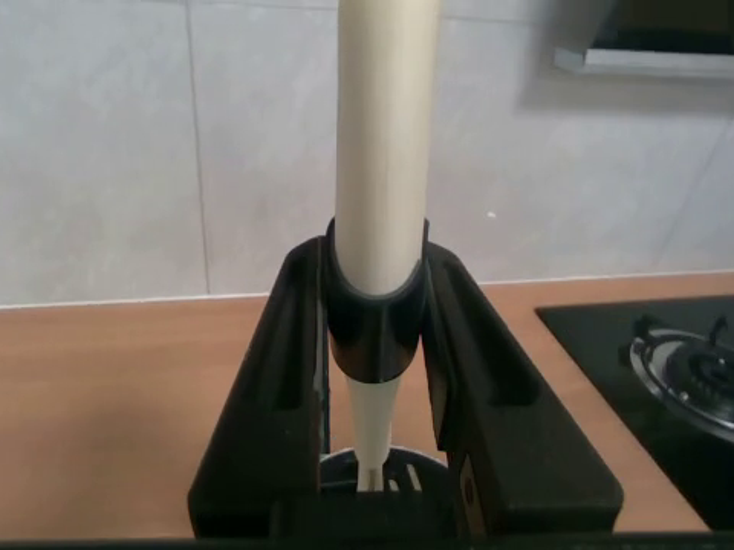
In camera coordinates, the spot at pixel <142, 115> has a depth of 588 millimeters.
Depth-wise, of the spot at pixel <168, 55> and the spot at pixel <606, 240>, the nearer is the spot at pixel <168, 55>.
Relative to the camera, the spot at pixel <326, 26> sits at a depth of 584 millimeters.
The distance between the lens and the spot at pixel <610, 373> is 730 millimeters.
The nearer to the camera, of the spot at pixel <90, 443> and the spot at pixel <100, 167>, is the spot at pixel <90, 443>.
